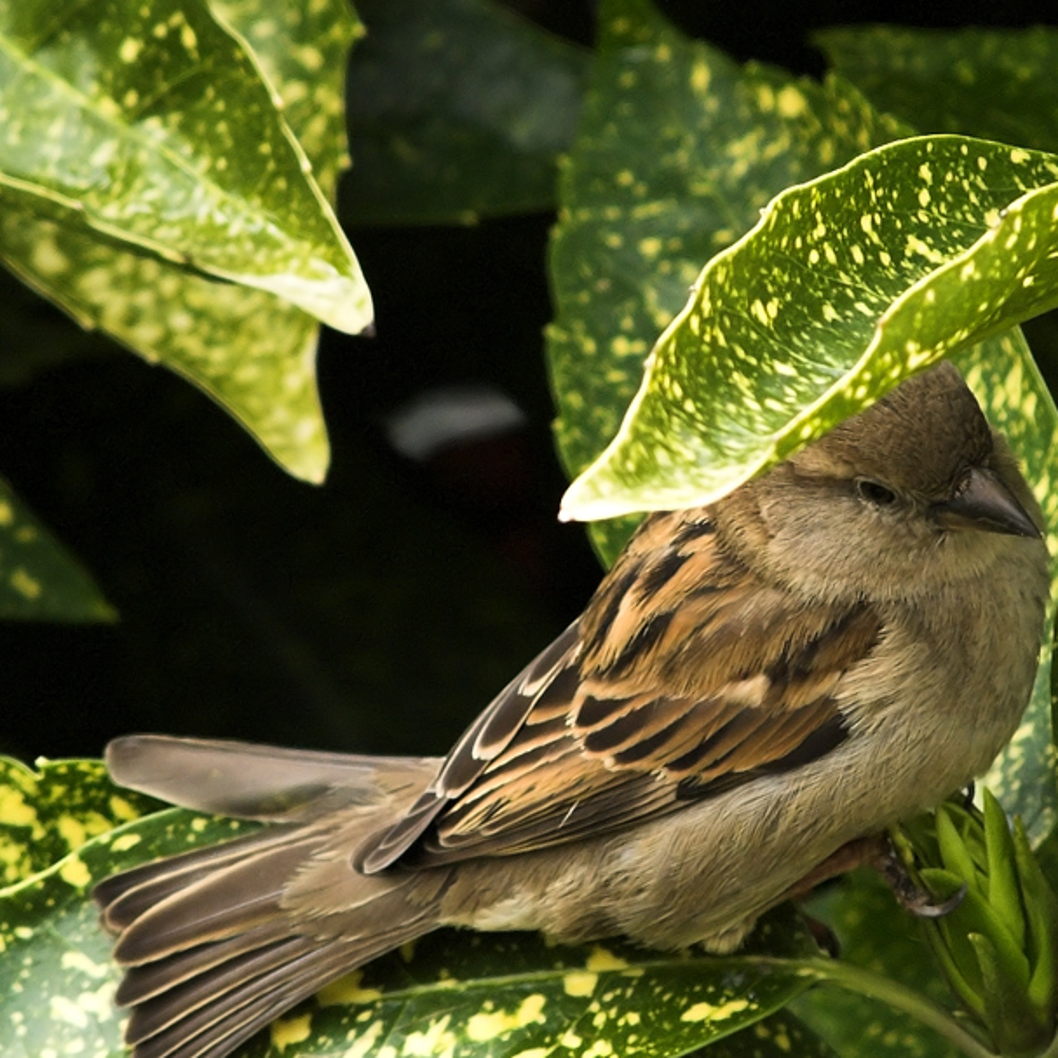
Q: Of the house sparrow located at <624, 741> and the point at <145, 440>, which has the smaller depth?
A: the house sparrow located at <624, 741>
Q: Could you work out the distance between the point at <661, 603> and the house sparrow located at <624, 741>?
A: approximately 23mm
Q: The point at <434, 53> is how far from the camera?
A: approximately 455mm
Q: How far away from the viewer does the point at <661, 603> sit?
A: approximately 421mm
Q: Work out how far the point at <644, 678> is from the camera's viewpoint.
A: approximately 418mm
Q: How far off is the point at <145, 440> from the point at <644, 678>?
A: approximately 131mm
